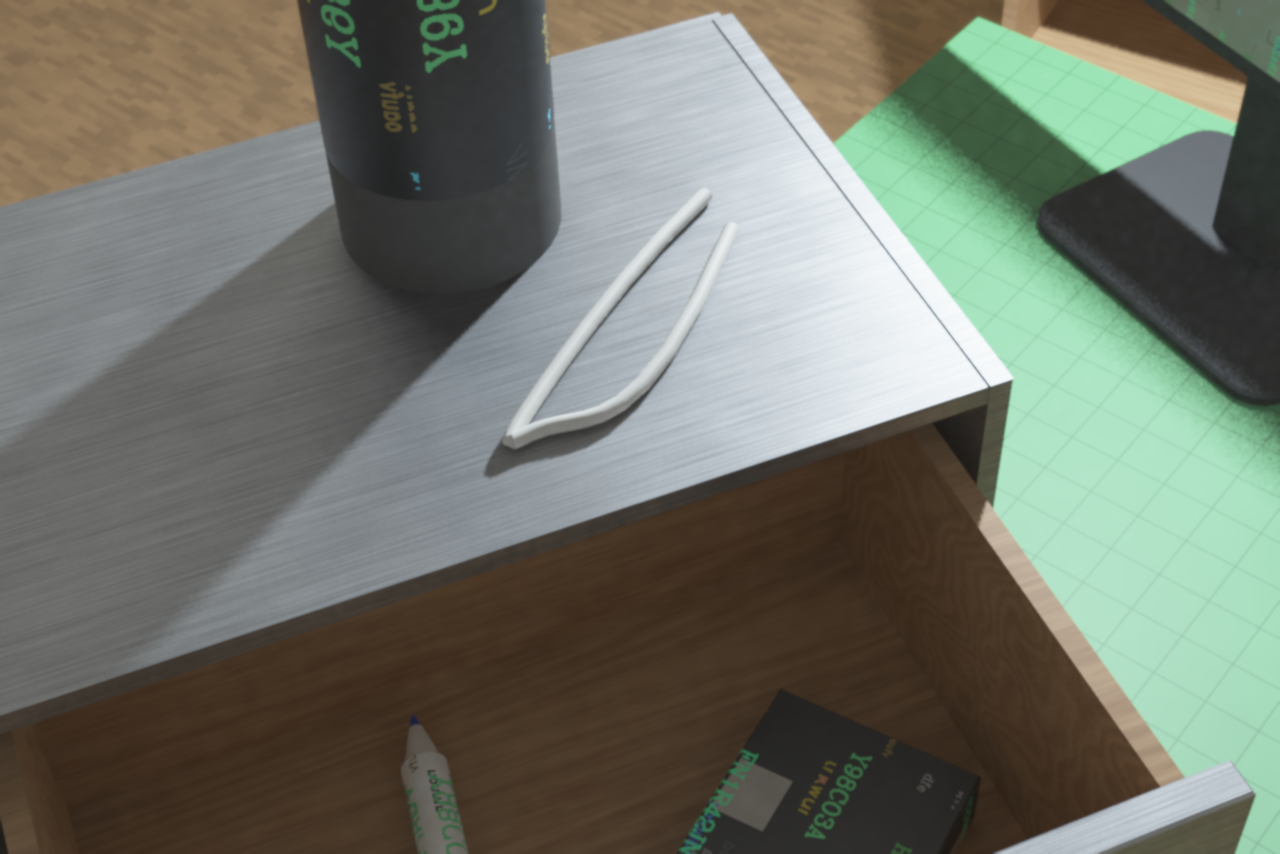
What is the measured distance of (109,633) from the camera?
1.844 ft

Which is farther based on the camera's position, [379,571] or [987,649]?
[987,649]

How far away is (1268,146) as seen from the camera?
1.218m

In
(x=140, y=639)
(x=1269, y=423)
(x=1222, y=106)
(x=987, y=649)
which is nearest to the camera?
(x=140, y=639)

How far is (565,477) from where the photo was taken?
1.960ft

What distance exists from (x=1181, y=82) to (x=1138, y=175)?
0.530 meters

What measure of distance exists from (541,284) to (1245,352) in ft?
2.270

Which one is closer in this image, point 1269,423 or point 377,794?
point 377,794

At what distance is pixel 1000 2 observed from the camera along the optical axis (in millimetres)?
2558

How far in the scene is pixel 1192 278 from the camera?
126.4 cm

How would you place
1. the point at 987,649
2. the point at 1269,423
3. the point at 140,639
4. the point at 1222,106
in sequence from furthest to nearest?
1. the point at 1222,106
2. the point at 1269,423
3. the point at 987,649
4. the point at 140,639

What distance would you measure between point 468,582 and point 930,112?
81.2cm

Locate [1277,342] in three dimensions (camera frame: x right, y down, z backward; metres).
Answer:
(0.393, -0.052, -1.223)

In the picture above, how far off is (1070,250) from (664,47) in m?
0.609

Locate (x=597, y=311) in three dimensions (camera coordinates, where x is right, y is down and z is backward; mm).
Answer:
(-14, -37, -639)

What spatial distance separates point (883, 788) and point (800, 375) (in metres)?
0.141

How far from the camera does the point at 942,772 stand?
0.654m

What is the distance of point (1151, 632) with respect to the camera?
1.087 m

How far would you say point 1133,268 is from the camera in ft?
4.174

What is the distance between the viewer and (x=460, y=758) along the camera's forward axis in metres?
0.695

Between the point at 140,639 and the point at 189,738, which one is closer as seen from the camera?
the point at 140,639

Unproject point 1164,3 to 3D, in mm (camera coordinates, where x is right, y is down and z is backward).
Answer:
(326, -263, -1233)

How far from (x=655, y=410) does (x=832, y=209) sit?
11.1cm
